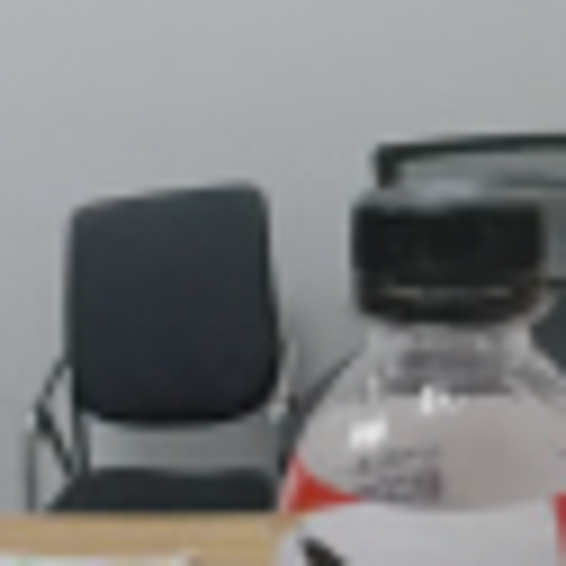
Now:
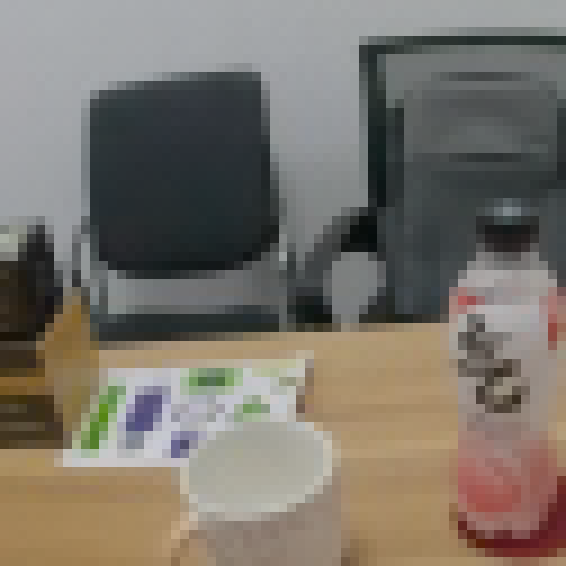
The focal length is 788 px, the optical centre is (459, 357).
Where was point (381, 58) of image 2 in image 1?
[402, 165]
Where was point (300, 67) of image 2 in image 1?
[316, 188]
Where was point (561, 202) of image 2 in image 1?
out of view
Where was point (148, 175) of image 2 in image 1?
[129, 306]
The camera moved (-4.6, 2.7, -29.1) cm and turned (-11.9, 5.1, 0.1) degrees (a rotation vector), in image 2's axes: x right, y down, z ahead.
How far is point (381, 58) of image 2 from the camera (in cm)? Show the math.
In image 1: (402, 165)
Lens distortion: too large to triangulate
Depth by eye ≈ 132.5 cm
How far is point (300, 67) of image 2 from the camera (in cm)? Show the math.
In image 1: (316, 188)
Lens distortion: too large to triangulate
Depth by eye ≈ 161.0 cm
